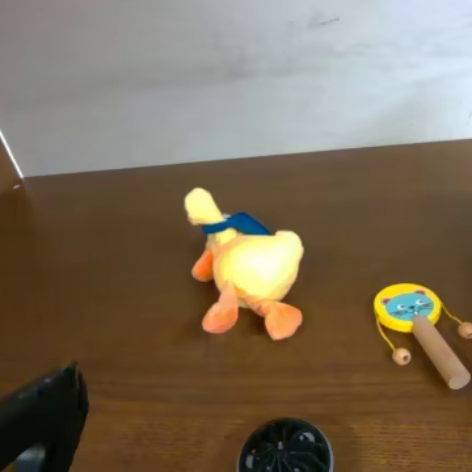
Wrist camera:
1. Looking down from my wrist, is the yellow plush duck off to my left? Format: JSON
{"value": true}
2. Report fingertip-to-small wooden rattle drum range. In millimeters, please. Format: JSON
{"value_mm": 252}
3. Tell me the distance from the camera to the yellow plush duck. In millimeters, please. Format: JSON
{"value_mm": 335}
